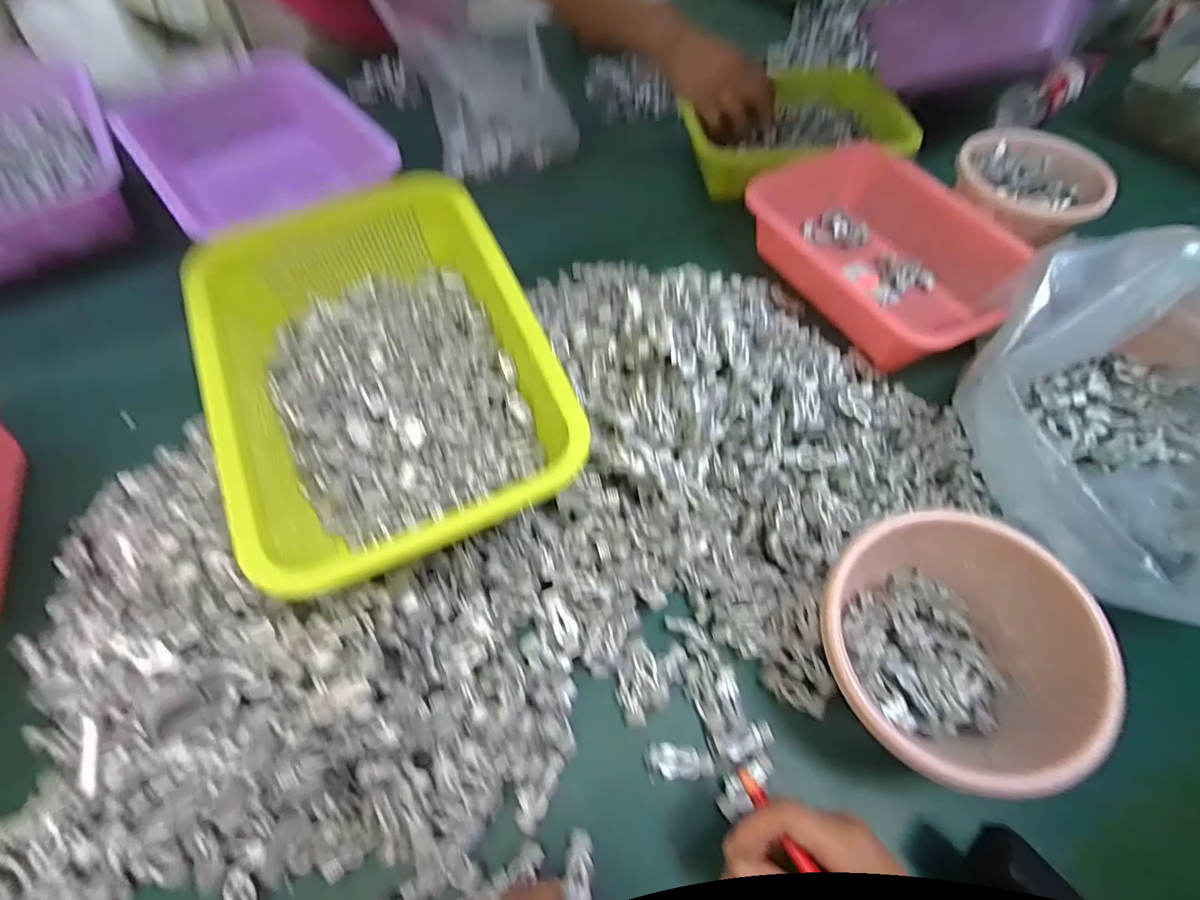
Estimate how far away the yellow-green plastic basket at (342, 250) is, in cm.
35.4
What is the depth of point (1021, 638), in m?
0.29
